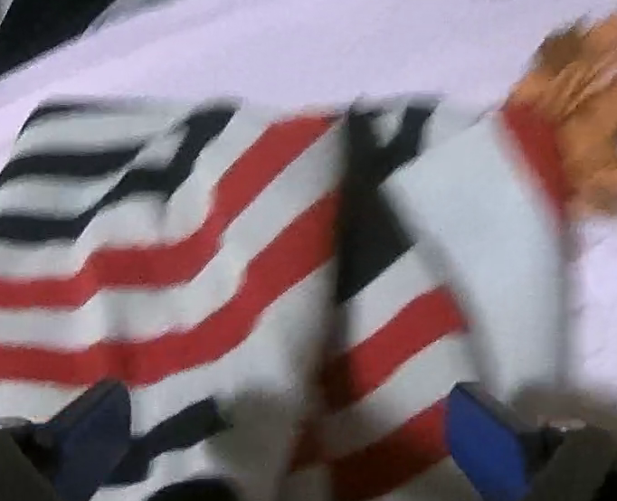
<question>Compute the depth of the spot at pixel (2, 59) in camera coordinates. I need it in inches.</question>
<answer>42.4 inches.</answer>
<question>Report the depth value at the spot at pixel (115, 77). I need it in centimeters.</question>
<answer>42.9 centimeters.</answer>
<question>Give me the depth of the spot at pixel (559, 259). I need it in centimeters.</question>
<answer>21.6 centimeters.</answer>
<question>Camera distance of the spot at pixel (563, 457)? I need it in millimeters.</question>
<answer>84 millimeters.</answer>
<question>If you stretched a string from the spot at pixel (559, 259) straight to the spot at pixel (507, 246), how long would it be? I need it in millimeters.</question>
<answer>19 millimeters.</answer>
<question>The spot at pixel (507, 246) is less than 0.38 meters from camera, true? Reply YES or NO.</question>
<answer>YES.</answer>
